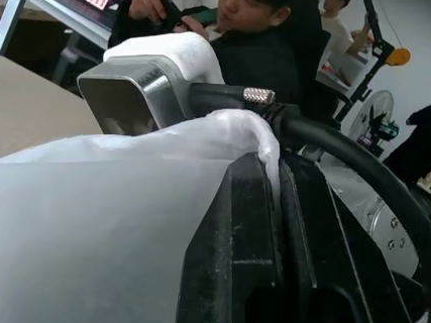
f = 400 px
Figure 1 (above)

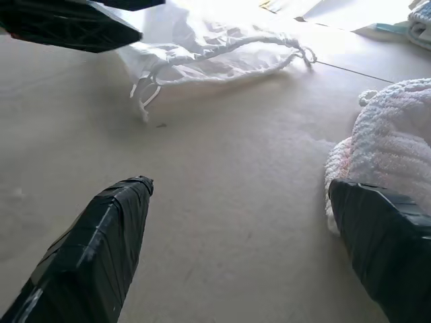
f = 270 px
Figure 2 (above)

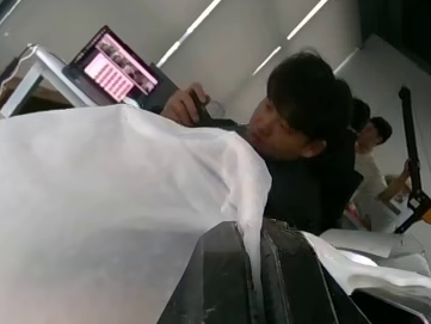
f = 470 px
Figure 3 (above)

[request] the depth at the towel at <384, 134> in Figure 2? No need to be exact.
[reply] 0.14 m
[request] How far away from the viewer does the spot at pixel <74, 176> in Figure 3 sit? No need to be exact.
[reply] 0.10 m
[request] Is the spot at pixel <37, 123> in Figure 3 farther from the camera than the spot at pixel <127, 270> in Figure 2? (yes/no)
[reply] yes
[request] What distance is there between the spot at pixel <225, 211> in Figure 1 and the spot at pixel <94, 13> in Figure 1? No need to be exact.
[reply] 1.61 m
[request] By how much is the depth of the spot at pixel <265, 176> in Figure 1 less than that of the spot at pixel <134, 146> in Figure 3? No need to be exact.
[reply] 0.03 m
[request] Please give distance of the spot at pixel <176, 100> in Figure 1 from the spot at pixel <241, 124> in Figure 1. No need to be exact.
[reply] 0.04 m
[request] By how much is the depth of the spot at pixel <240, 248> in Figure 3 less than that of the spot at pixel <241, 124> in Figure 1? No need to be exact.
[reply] 0.02 m
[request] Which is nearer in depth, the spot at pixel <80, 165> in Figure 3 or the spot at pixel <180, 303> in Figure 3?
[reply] the spot at pixel <180, 303> in Figure 3
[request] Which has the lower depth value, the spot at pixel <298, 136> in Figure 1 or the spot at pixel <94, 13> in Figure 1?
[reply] the spot at pixel <298, 136> in Figure 1
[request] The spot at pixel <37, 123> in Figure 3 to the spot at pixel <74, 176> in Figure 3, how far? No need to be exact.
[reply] 0.02 m
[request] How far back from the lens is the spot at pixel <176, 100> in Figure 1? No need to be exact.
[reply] 0.13 m
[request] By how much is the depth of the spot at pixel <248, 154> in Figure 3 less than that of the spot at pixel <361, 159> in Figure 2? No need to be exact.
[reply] 0.04 m
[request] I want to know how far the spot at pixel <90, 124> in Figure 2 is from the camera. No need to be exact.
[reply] 0.21 m
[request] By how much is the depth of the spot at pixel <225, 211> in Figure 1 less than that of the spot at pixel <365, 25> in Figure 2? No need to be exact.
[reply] 0.32 m
